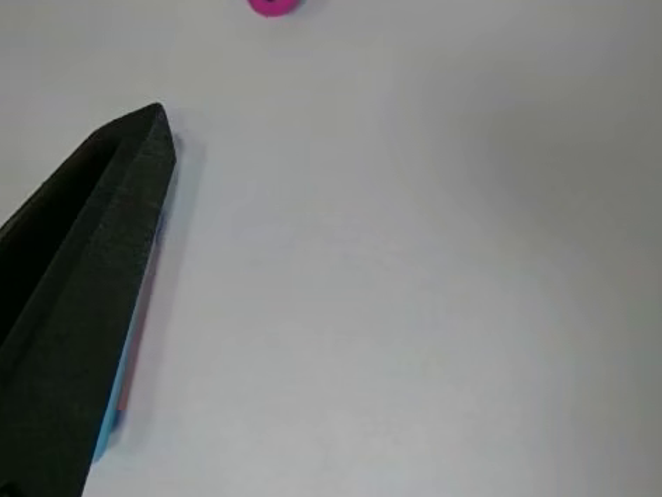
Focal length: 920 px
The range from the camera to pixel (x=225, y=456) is 0.341 m.
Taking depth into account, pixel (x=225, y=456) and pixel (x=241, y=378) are 0.028 m apart.
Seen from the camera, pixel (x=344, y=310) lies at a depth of 0.335 m.
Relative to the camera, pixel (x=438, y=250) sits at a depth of 0.330 m.
